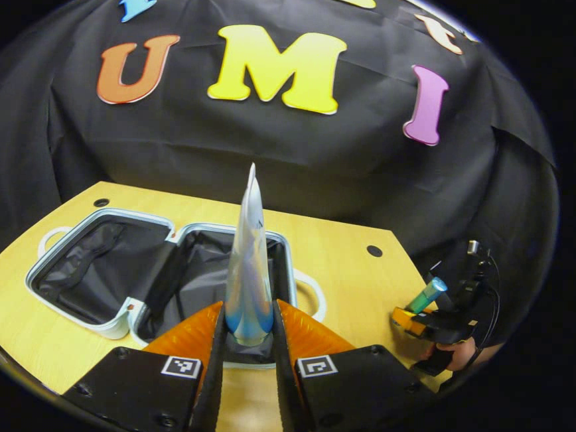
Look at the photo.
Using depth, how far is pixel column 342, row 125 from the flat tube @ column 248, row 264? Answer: roughly 54 cm
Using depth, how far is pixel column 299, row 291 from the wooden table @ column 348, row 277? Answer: roughly 14 cm
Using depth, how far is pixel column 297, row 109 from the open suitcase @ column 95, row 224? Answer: roughly 60 cm
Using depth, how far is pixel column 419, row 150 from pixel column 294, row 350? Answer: roughly 69 cm
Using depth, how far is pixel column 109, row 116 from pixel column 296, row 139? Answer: roughly 63 cm
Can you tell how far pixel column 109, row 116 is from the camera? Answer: About 43 cm.
